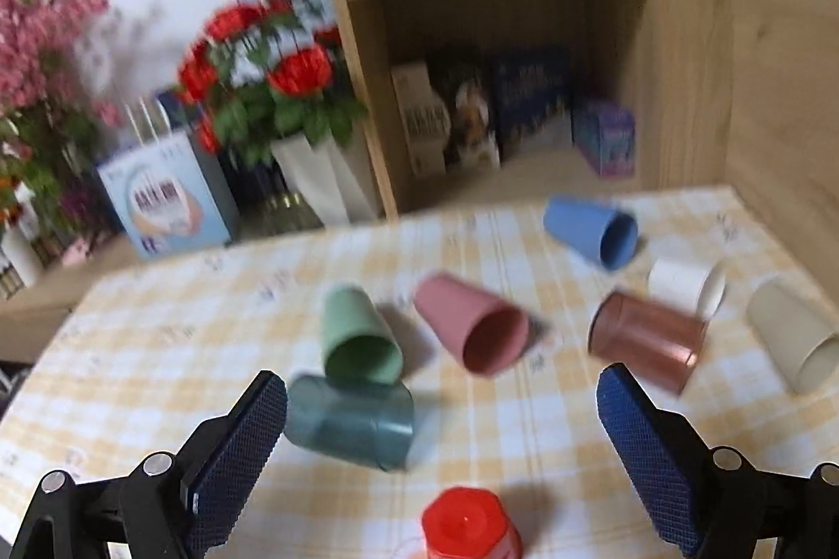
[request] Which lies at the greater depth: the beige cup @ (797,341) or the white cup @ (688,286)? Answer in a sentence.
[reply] When the beige cup @ (797,341) and the white cup @ (688,286) are compared by camera distance, the farther is the white cup.
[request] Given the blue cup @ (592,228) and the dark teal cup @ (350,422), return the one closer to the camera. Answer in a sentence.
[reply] The blue cup @ (592,228) and the dark teal cup @ (350,422) differ in depth, and the closer of them is the dark teal cup.
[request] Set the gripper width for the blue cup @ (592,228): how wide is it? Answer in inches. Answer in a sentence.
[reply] The span of the blue cup @ (592,228) from edge to edge is 2.6 inches.
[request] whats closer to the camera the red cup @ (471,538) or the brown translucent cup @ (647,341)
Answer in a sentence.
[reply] Comparing the red cup @ (471,538) with the brown translucent cup @ (647,341), the nearer to the camera is the red cup.
